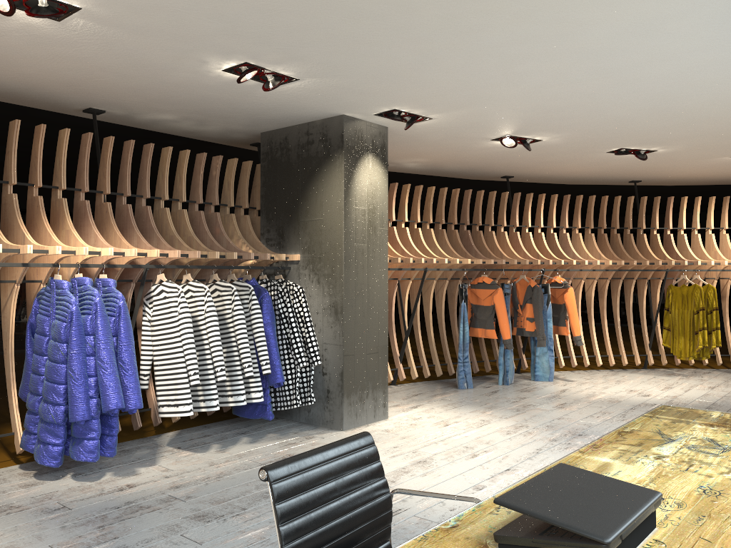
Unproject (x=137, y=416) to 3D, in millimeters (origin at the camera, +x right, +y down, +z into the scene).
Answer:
(-1892, 1271, 5250)

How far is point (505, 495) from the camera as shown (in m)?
1.43

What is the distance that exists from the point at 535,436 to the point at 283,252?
2.80 metres

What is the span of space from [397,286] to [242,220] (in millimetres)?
2273

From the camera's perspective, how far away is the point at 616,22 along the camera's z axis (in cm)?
355

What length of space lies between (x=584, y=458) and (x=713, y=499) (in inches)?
17.5

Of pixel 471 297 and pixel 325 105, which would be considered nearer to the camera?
pixel 325 105

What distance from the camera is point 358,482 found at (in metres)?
1.88

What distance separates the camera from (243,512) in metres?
3.62

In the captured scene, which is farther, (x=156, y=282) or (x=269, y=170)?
(x=269, y=170)

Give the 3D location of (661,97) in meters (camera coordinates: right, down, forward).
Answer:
(2.36, -1.32, 5.04)

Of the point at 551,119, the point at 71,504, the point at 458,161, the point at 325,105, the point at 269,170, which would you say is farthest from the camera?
the point at 458,161

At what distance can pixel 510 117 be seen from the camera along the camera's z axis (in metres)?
5.68

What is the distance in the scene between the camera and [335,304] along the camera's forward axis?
221 inches

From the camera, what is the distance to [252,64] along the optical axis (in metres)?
4.24

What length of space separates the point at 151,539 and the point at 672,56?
423cm

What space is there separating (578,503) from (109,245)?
4299 mm

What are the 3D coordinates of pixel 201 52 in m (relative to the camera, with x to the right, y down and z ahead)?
(-1.04, -1.34, 4.02)

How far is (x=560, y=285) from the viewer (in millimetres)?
8210

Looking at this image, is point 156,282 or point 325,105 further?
point 325,105

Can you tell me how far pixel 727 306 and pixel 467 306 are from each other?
13.6 feet

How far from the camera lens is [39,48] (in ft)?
13.0

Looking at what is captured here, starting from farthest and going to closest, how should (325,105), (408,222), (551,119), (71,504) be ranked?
(408,222) → (551,119) → (325,105) → (71,504)
